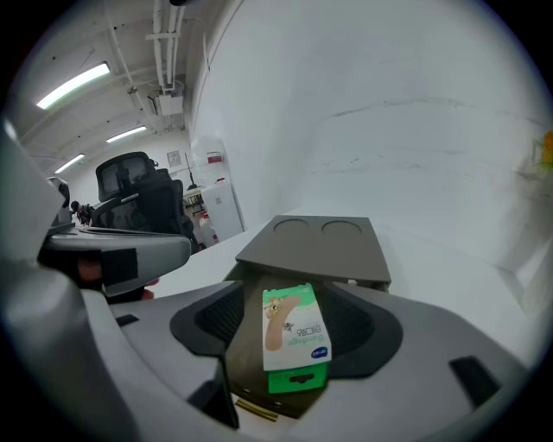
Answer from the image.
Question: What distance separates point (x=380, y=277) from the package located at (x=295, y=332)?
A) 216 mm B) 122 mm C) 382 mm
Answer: B

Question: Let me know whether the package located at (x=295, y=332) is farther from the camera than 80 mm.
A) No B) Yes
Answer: B

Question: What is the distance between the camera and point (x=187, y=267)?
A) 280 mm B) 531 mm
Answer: A

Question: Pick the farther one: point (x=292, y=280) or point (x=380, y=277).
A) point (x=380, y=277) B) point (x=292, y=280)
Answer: B

